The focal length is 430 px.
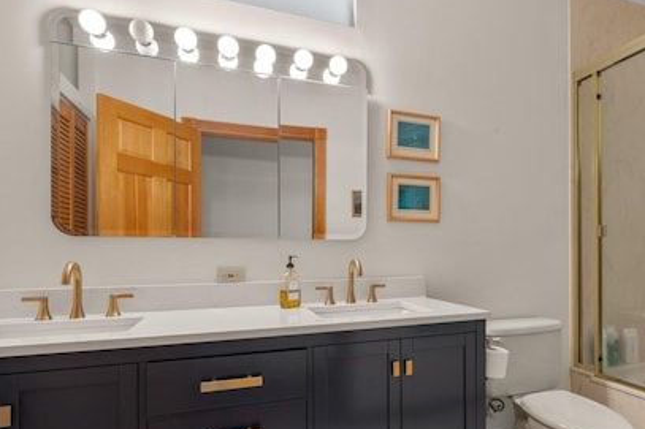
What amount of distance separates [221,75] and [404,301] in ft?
4.12

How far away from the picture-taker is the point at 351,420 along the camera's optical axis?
1.42 metres

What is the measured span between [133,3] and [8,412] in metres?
1.52

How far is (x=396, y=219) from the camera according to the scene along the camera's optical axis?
2094 mm

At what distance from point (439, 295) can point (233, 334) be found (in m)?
1.18

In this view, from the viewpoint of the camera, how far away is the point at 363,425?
143cm

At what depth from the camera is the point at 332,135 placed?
2.05 m

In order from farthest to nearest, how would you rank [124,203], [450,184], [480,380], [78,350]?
[450,184], [124,203], [480,380], [78,350]

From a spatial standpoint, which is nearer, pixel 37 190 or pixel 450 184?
pixel 37 190

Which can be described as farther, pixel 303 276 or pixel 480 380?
pixel 303 276

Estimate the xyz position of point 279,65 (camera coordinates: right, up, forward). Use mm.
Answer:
(-168, 645, 2023)

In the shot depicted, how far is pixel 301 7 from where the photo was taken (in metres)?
2.19

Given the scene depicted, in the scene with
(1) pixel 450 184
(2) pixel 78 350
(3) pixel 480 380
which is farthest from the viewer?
(1) pixel 450 184

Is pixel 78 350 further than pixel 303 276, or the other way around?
pixel 303 276

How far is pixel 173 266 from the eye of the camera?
1863 mm

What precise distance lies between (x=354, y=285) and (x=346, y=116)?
0.79m

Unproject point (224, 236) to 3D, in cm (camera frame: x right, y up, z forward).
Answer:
(-40, -10, 190)

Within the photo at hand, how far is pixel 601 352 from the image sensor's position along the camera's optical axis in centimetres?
218

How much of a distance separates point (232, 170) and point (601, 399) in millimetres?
2254

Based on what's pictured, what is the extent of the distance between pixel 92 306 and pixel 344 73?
1.43 m

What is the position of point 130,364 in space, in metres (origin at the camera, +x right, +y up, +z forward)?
(-0.53, -0.43, 1.29)

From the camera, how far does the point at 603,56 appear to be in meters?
2.47

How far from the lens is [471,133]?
2253 mm
